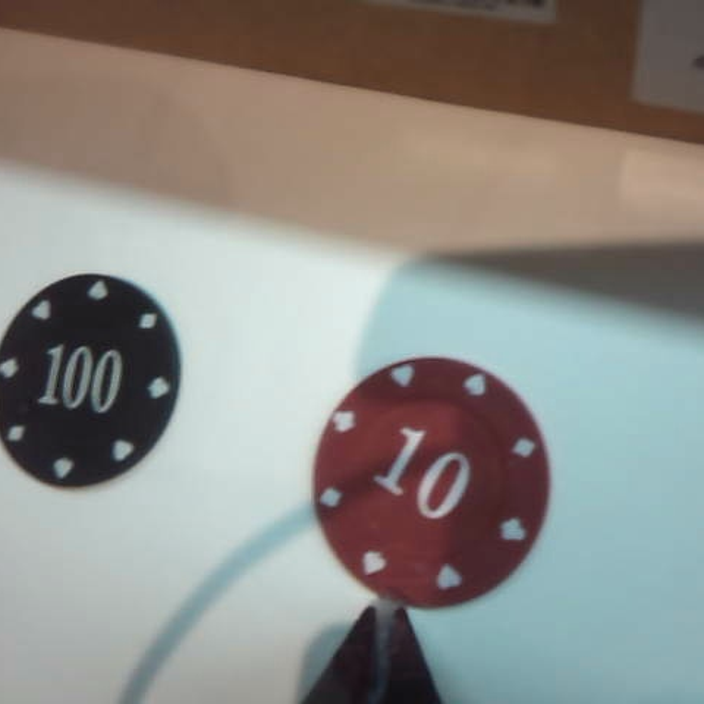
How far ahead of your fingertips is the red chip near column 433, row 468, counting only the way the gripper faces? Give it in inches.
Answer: ~0.7 inches
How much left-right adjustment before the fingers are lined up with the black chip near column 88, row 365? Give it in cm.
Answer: left by 5.7 centimeters
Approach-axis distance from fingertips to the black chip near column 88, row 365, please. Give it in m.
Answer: ~0.039 meters
